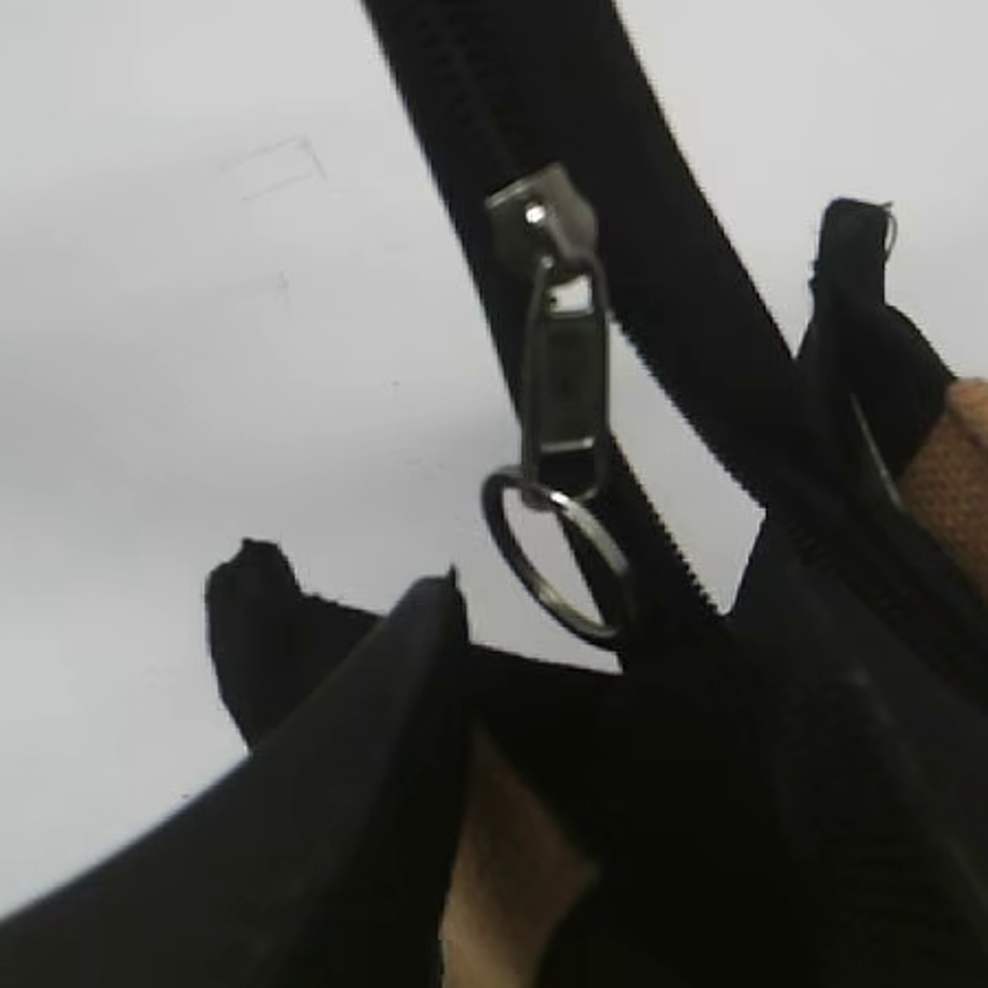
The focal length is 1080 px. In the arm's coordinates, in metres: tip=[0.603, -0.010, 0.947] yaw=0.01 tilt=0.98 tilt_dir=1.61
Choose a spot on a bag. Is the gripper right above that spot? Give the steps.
Bag: pixel (940, 777)
Spot straight below the gripper: (653, 918)
Offset right in the image ≈ 0.025 m
Offset up in the image ≈ -0.022 m (measured parallel to the ground, though from here the point appears above the landing spot)
Image right, in the arm's axes = (cos(yaw), sin(yaw)) = (cos(0.01), sin(0.01)) = (1.000, 0.010)
Image up, in the arm's axes = (-sin(yaw), cos(yaw)) = (-0.010, 1.000)
Move = offset right × image right + offset up × image up = 0.025 × (1.000, 0.010) + (-0.022) × (-0.010, 1.000) = (0.025, -0.022) m
Target = tip + move = (0.603, -0.010) + (0.025, -0.022) = (0.628, -0.032) m
Distance to move = √(0.025² + (-0.022)²) = 0.033 m
Lined up (within 0.02 m)? 0.033 ≥ 0.02, so no
